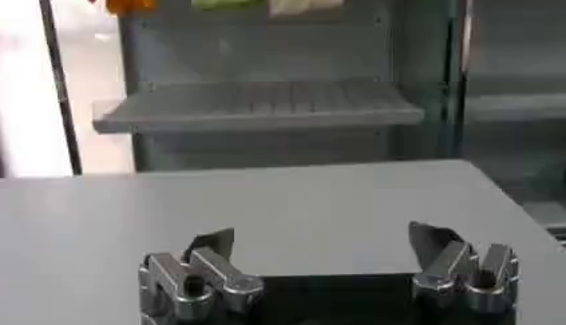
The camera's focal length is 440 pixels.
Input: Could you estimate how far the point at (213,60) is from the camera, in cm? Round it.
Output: 154 centimetres.
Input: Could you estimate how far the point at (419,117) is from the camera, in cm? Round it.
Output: 121 centimetres.
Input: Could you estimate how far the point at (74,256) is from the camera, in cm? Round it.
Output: 49 centimetres.
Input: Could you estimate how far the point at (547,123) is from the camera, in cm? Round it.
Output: 158 centimetres.
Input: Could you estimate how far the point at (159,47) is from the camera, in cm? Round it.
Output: 152 centimetres.
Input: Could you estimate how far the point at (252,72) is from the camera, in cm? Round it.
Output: 155 centimetres.
